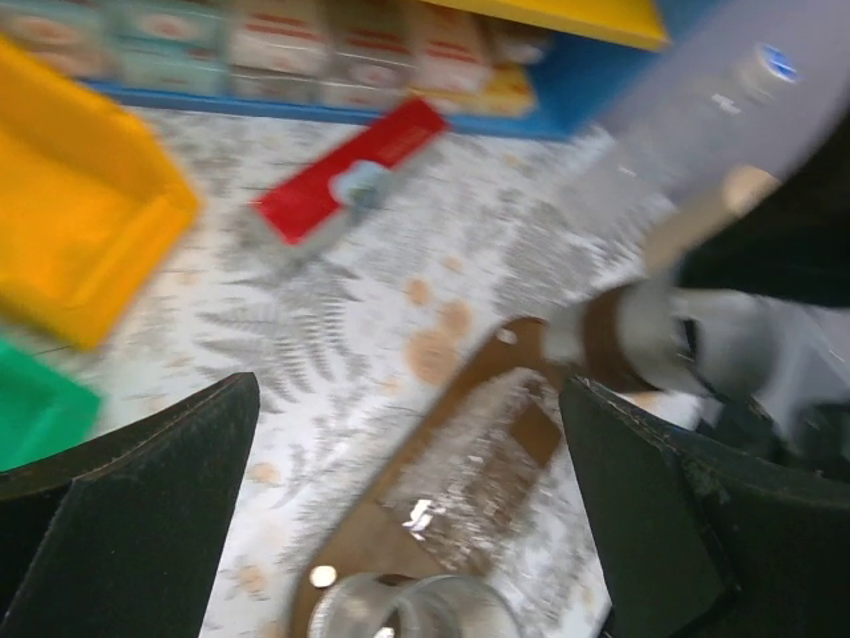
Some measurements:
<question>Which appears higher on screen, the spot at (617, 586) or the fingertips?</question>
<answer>the fingertips</answer>
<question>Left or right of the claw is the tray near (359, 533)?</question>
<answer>left</answer>
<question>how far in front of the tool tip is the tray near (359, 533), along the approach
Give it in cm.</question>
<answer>around 2.4cm</answer>
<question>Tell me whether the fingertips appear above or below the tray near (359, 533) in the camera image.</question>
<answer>above</answer>
